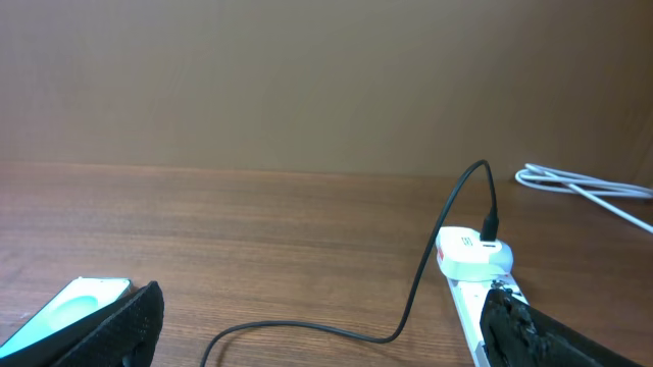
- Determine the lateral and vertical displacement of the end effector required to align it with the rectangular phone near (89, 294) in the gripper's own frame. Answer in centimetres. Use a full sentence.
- To line the gripper up with the rectangular phone near (89, 294) in its own frame, it should move 24.2 centimeters to the left and 17.3 centimeters down.
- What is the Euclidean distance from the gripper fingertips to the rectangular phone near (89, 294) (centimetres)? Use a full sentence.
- The gap from the gripper tips to the rectangular phone near (89, 294) is around 35.1 centimeters.
